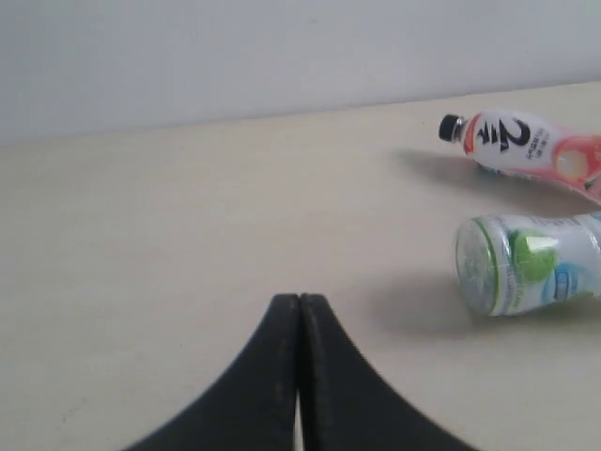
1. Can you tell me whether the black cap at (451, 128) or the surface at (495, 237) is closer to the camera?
The surface at (495, 237) is closer.
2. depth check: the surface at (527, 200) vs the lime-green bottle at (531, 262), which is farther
Probably the surface at (527, 200).
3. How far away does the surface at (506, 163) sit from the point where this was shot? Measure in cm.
It's roughly 48 centimeters from the lens.
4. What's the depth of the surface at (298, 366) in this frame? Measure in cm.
The camera is 10 centimeters from the surface at (298, 366).
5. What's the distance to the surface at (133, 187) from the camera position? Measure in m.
Approximately 0.52 meters.
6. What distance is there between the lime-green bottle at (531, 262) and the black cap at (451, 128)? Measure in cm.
Just about 26 centimeters.
